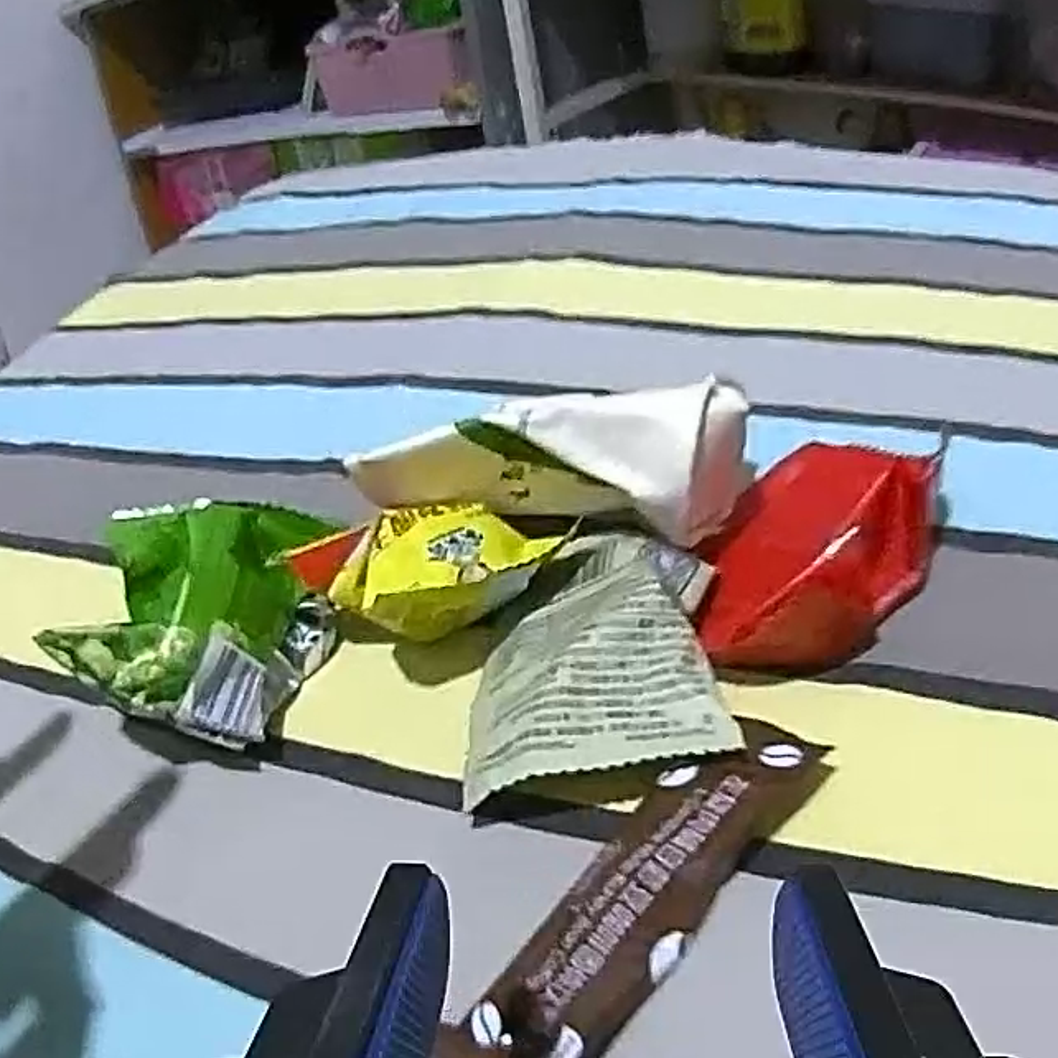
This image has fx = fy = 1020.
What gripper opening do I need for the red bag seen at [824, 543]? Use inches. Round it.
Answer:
Roughly 2 in.
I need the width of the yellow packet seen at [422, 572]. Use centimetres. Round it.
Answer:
Roughly 4 cm.
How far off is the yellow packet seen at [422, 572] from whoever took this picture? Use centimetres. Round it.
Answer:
Roughly 22 cm.
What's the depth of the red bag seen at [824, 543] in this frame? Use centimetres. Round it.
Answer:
Roughly 22 cm.
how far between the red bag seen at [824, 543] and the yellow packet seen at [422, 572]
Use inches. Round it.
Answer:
Roughly 3 in.
